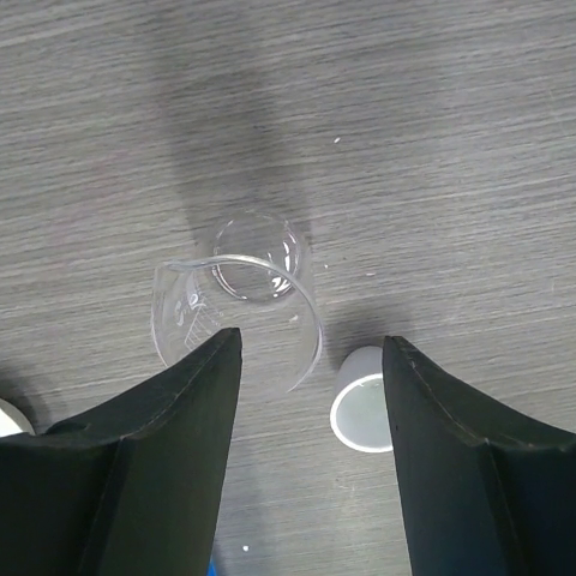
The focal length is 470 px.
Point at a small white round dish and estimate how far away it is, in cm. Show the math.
Pixel: (361, 414)
Edges: (352, 352), (363, 451)
Span in the image = sqrt((363 - 352)^2 + (451 - 352)^2) = 100 px
Real span ≈ 4.7 cm
Depth = focal length * real span / span in the image = 470 * 4.7 / 100 = 22.1 cm
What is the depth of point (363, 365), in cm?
22.0
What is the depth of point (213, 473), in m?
0.11
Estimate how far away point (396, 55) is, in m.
0.19
